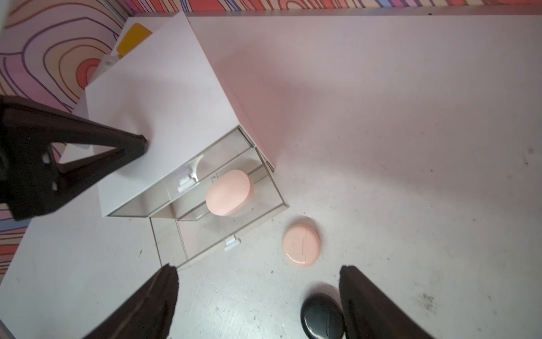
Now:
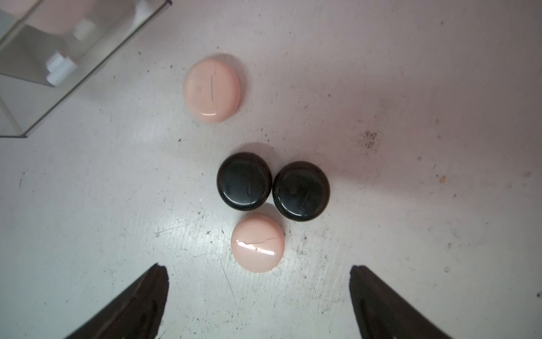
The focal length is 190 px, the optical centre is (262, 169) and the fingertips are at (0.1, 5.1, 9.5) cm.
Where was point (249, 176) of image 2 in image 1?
[328, 319]
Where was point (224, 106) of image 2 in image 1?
[310, 258]
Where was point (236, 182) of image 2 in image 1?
[317, 320]
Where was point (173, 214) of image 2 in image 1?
[260, 332]
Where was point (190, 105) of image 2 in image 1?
[285, 252]
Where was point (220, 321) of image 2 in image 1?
out of view
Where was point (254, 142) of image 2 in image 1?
[328, 284]
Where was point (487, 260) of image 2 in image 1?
out of view
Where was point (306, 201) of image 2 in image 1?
out of view
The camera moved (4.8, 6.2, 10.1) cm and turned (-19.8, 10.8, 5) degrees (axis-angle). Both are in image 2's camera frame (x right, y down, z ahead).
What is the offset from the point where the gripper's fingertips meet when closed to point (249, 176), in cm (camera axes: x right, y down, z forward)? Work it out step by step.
In image 1: (328, 319)
Lens distortion: small, but non-square pixels can throw off triangulation
Depth ≈ 16.0 cm
Right of the camera = (x - centre x) · depth / focal length = (249 - 262) · 16.0 / 190 = -1.1 cm
Down from the camera = (y - centre y) · depth / focal length = (176 - 169) · 16.0 / 190 = 0.6 cm
From the fingertips = (right, down, depth) - fingertips = (-1.1, 0.6, 16.0) - (0.1, 5.1, 9.5) = (-1.2, -4.5, 6.5) cm
Between the fingers? no
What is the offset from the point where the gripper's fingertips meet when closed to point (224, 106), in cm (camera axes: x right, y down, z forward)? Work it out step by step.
In image 1: (310, 258)
Lens distortion: small, but non-square pixels can throw off triangulation
Depth ≈ 15.6 cm
Right of the camera ≈ -3.1 cm
Down from the camera ≈ -4.8 cm
From the fingertips = (right, down, depth) - fingertips = (-3.1, -4.8, 15.6) - (0.1, 5.1, 9.5) = (-3.2, -9.9, 6.1) cm
Between the fingers? no
